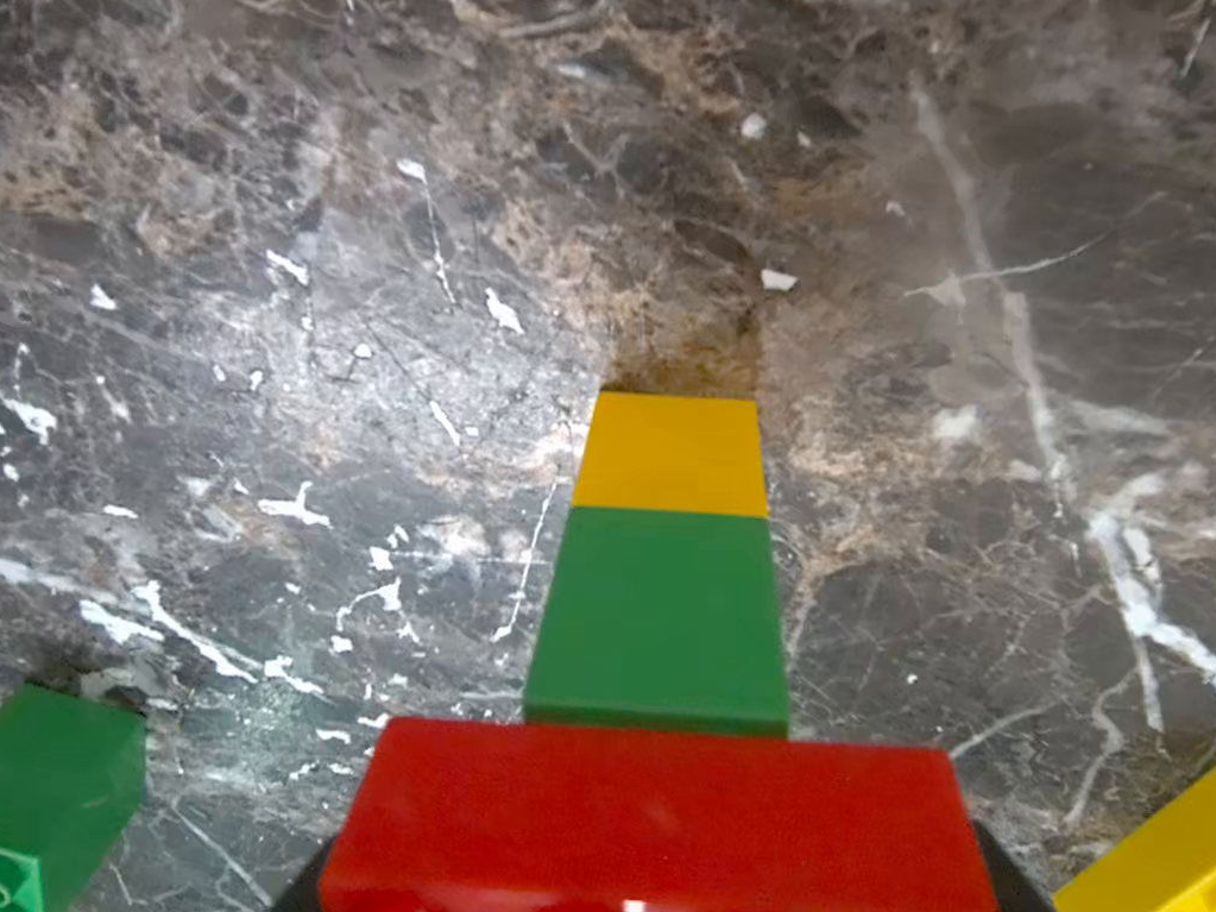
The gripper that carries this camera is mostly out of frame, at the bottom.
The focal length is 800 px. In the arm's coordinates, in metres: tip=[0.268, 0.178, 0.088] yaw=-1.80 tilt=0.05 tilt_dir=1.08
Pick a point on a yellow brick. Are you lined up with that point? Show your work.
Yellow brick: pixel (673, 452)
Going straight down, the gripper lands at: (661, 870)
Gap right in the image ≈ -0.001 m
Gap up in the image ≈ 0.021 m
Image right, in the arm's axes = (cos(yaw), sin(yaw)) = (cos(-1.80), sin(-1.80)) = (-0.227, -0.974)
Image up, in the arm's axes = (-sin(yaw), cos(yaw)) = (0.974, -0.227)
Move = gap right × image right + gap up × image up = -0.001 × (-0.227, -0.974) + 0.021 × (0.974, -0.227) = (0.021, -0.004) m
New position = tip + move = (0.268, 0.178) + (0.021, -0.004) = (0.289, 0.174) m
Distance to move = √(0.021² + (-0.004)²) = 0.021 m
Lined up (within 0.02 m)? 0.021 ≥ 0.02, so no
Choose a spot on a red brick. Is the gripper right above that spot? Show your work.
Red brick: pixel (662, 856)
Going straight down, the gripper lands at: (661, 870)
Gap right in the image ≈ 0.001 m
Gap up in the image ≈ 0.020 m
Image right, in the arm's axes = (cos(yaw), sin(yaw)) = (cos(-1.80), sin(-1.80)) = (-0.227, -0.974)
Image up, in the arm's axes = (-sin(yaw), cos(yaw)) = (0.974, -0.227)
Move = gap right × image right + gap up × image up = 0.001 × (-0.227, -0.974) + 0.020 × (0.974, -0.227) = (0.019, -0.006) m
New position = tip + move = (0.268, 0.178) + (0.019, -0.006) = (0.287, 0.172) m
Distance to move = √(0.019² + (-0.006)²) = 0.01992 m
Lined up (within 0.02 m)? 0.01992 < 0.02, so yes
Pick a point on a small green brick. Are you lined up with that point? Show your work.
Small green brick: pixel (18, 812)
Going straight down, the gripper lands at: (661, 870)
Gap right in the image ≈ -0.149 m
Gap up in the image ≈ -0.068 m (measured parallel to the ground, though from here the point appears above the landing spot)
Image right, in the arm's axes = (cos(yaw), sin(yaw)) = (cos(-1.80), sin(-1.80)) = (-0.227, -0.974)
Image up, in the arm's axes = (-sin(yaw), cos(yaw)) = (0.974, -0.227)
Move = gap right × image right + gap up × image up = -0.149 × (-0.227, -0.974) + (-0.068) × (0.974, -0.227) = (-0.032, 0.161) m
New position = tip + move = (0.268, 0.178) + (-0.032, 0.161) = (0.236, 0.339) m
Distance to move = √((-0.032)² + 0.161²) = 0.164 m
Lined up (within 0.02 m)? 0.164 ≥ 0.02, so no
